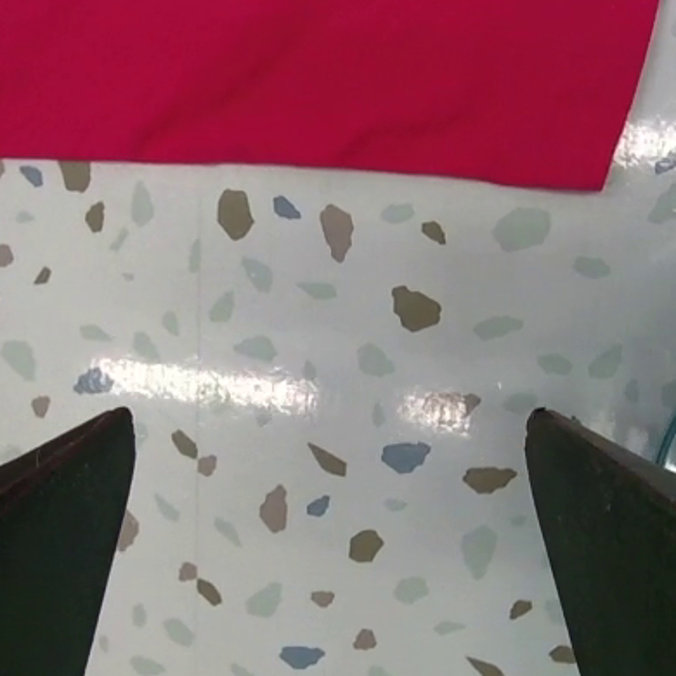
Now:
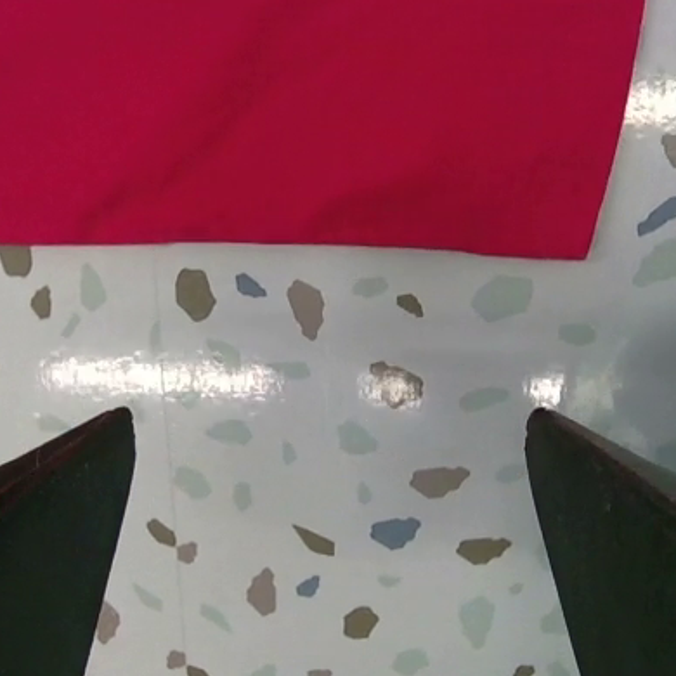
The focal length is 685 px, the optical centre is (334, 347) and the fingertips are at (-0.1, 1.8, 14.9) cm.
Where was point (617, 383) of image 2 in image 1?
[629, 318]
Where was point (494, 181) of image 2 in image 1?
[519, 115]
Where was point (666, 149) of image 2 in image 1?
out of view
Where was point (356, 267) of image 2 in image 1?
[385, 194]
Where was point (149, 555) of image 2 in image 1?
[172, 465]
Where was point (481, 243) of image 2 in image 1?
[502, 174]
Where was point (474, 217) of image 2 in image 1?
[498, 149]
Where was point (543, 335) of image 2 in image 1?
[558, 266]
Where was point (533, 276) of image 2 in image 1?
[551, 209]
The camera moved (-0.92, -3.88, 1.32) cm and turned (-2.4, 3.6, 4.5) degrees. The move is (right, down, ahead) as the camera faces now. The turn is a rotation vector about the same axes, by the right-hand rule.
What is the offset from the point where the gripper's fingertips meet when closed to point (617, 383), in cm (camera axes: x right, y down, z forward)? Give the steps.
Match in image 1: (629, 318)
Lens distortion: small
With the camera's turn undone = (629, 318) rotated by (2.4, -3.6, -4.5) degrees = (576, 269)
Parallax in y = 269 - 383 = -114 px
Pixels from centre = 269 - 347 = -78 px
Depth = (focal length × move down - pixels from centre × move ahead) / parallax = (685 × (-3.88) - (-78) × 1.32) / (-114) = (-2657.8 - (-102.96)) / (-114) = -2554.84 / (-114) = 22.4 cm
Right of the camera = (x - centre x) × depth / focal length = (617 - 334) × 22.4 / 685 = 9.3 cm
Down from the camera = (y - centre y) × depth / focal length = (383 - 347) × 22.4 / 685 = 1.2 cm
From the fingertips = (right, down, depth) - fingertips = (9.3, 1.2, 22.4) - (-0.1, 1.8, 14.9) = (9.4, -0.6, 7.5) cm
Would the fingertips close on that exact spot? no
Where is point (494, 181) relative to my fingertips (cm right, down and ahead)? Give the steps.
Match in image 1: (519, 115)
Lens distortion: small
With the camera's turn undone = (519, 115) rotated by (2.4, -3.6, -4.5) degrees = (456, 74)
Parallax in y = 74 - 181 = -107 px
Pixels from centre = 74 - 347 = -273 px
Depth = (focal length × move down - pixels from centre × move ahead) / parallax = (685 × (-3.88) - (-273) × 1.32) / (-107) = (-2657.8 - (-360.36)) / (-107) = -2297.44 / (-107) = 21.5 cm
Right of the camera = (x - centre x) × depth / focal length = (494 - 334) × 21.5 / 685 = 5.0 cm
Down from the camera = (y - centre y) × depth / focal length = (181 - 347) × 21.5 / 685 = -5.2 cm
From the fingertips = (right, down, depth) - fingertips = (5.0, -5.2, 21.5) - (-0.1, 1.8, 14.9) = (5.1, -7.0, 6.6) cm
Would the fingertips close on that exact spot? no
